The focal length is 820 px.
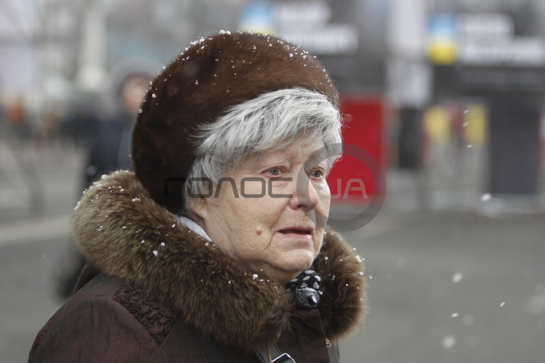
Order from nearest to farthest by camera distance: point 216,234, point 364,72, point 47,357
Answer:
1. point 47,357
2. point 216,234
3. point 364,72

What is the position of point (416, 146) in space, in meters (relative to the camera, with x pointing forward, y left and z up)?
(22.93, -4.04, 0.97)

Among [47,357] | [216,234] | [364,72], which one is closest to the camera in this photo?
[47,357]

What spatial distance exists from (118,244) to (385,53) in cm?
1071

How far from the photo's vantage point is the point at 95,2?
48.2 metres

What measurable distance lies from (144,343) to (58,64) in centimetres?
6383

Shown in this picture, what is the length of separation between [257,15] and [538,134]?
5323 millimetres

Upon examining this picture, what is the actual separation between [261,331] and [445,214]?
12.7m

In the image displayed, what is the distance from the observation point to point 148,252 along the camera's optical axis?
159 cm

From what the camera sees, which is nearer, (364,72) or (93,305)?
(93,305)

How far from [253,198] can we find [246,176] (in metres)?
0.05

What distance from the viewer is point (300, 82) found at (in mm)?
1749

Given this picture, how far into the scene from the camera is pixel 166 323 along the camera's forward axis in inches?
61.0

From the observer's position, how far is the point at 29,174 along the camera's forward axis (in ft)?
44.5

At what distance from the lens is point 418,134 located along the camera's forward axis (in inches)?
877

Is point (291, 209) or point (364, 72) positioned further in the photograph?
point (364, 72)

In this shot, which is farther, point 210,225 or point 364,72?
point 364,72

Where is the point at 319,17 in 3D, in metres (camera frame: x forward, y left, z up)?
(11.92, -0.68, 2.39)

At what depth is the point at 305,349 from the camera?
5.65ft

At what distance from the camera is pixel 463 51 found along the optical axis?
1207 centimetres

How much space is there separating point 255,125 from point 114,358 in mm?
545

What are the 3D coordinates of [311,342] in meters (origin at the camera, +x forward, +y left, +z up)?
(1.74, -0.08, -0.34)

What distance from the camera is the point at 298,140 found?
179 centimetres
